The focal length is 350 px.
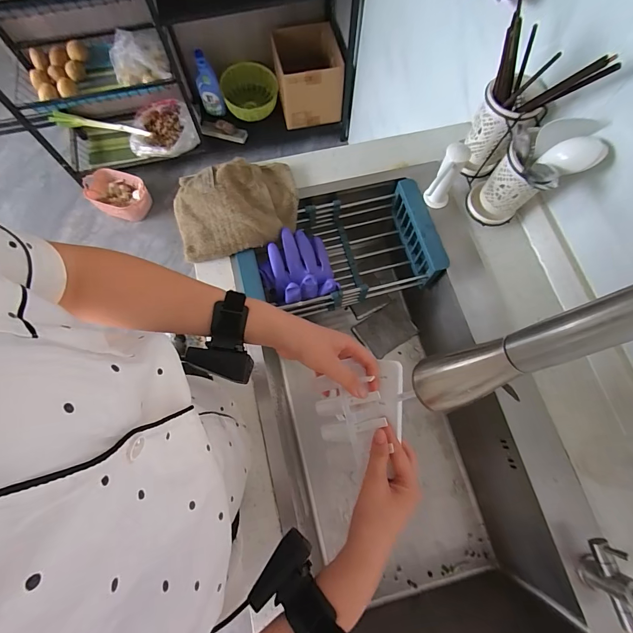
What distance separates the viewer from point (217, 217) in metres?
0.590

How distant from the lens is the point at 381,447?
0.374 m

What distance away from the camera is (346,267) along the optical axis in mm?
680

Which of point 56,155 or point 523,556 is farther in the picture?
point 56,155

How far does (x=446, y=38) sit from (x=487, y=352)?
1224 millimetres

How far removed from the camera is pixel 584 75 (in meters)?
0.423

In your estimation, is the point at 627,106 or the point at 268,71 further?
the point at 268,71

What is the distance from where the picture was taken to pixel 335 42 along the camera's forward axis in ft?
4.328

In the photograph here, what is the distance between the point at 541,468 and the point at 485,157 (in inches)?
20.38

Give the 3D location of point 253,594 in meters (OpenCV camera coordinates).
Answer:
(-0.060, 0.265, 0.332)

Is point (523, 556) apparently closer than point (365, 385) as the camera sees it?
No

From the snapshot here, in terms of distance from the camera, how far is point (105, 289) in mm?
341

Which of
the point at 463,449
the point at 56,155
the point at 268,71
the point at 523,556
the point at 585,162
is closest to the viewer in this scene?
the point at 585,162

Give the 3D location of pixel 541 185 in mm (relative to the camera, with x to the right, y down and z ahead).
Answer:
(296, -172, 457)

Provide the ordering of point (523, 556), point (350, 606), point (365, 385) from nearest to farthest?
1. point (350, 606)
2. point (365, 385)
3. point (523, 556)

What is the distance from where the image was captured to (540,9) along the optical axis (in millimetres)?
497

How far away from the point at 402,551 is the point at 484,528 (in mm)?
162

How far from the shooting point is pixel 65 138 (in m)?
1.520

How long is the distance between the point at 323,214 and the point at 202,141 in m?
1.076

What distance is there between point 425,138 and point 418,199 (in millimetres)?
132

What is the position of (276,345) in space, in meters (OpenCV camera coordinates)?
(-0.045, 0.033, 0.398)

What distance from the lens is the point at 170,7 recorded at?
1.201 m

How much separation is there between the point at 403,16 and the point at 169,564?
141.7 centimetres
